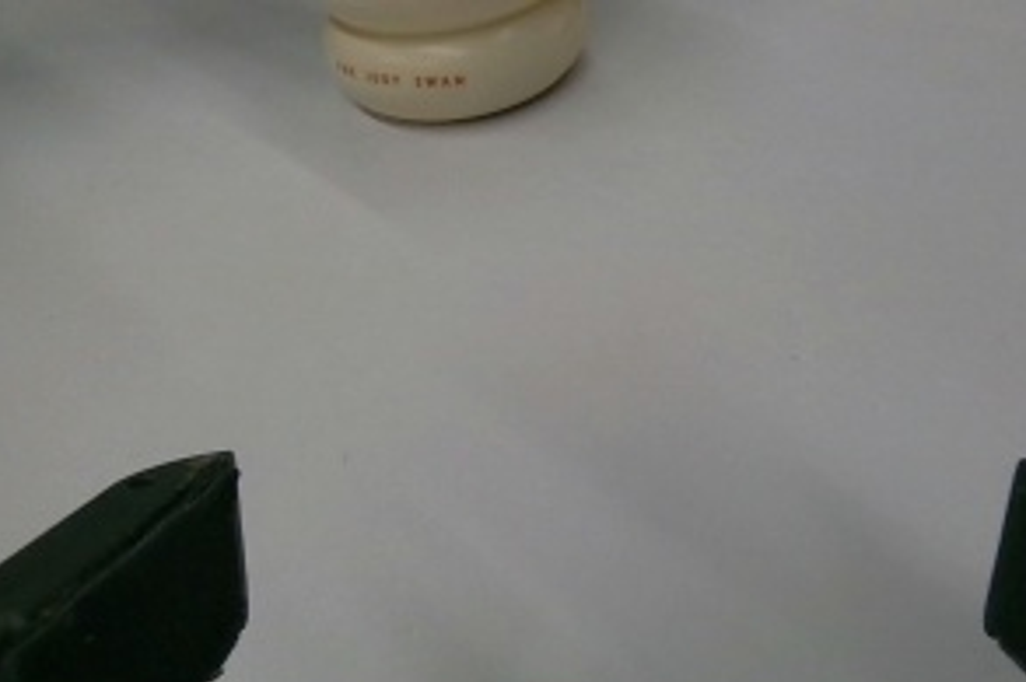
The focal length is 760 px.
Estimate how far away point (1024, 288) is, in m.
0.196
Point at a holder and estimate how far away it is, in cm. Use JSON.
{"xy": [453, 61], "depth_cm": 26.2}
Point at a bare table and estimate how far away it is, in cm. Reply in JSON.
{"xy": [586, 435], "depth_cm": 18.4}
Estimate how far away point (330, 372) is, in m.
0.210
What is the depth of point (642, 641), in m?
0.150
